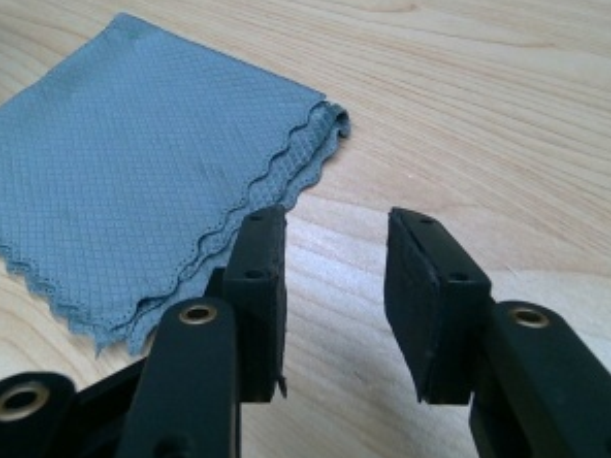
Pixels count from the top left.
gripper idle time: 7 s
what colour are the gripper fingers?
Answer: They're black.
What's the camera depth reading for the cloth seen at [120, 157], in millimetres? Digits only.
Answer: 179
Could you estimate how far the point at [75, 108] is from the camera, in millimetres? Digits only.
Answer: 200
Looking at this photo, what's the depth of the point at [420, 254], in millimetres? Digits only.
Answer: 74
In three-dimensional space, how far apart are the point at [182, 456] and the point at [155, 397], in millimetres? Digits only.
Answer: 8
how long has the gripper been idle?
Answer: 7 s
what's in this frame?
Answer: A folded blue cloth with wavy edges lies on a light wood-grain surface, with two black gripper fingers open in front of it.
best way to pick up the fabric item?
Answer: Pinch the layered scalloped edge with both fingers and lift slowly so the folds stay together.
